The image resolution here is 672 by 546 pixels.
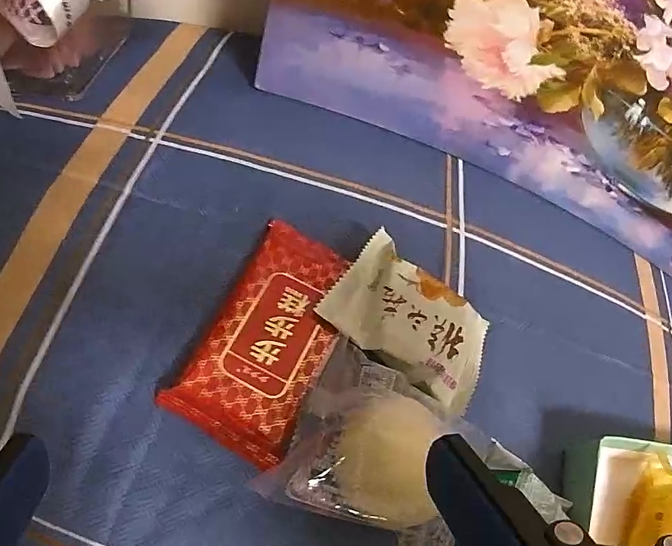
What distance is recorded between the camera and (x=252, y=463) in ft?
0.59

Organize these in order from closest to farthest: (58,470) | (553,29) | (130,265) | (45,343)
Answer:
(58,470) < (45,343) < (130,265) < (553,29)

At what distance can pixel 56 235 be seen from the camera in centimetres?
20.6

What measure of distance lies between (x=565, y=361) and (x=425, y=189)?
0.14 meters

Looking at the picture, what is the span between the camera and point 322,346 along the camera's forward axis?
0.20m

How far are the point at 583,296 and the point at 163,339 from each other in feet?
0.92

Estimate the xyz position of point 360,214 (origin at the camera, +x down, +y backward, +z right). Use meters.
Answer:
(-0.035, -0.267, 0.015)

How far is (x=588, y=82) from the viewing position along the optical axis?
25.8 cm

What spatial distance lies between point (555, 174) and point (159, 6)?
35.3 centimetres

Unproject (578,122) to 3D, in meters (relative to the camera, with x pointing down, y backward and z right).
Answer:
(-0.109, -0.280, 0.182)

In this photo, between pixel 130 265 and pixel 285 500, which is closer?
pixel 285 500

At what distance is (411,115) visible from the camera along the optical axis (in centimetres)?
30.4

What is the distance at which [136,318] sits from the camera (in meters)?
0.20

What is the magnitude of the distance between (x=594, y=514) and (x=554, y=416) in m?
0.07

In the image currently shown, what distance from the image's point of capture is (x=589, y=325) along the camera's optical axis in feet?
0.92

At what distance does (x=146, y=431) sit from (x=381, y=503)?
10.4 centimetres

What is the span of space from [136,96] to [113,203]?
3.91 inches

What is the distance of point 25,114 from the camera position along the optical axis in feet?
0.80

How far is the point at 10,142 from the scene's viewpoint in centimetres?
22.8

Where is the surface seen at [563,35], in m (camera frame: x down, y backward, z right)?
(-0.155, -0.239, 0.158)

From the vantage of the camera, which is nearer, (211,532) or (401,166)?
(211,532)

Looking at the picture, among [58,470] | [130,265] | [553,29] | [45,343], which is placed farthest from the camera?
[553,29]

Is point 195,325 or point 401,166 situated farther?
point 401,166
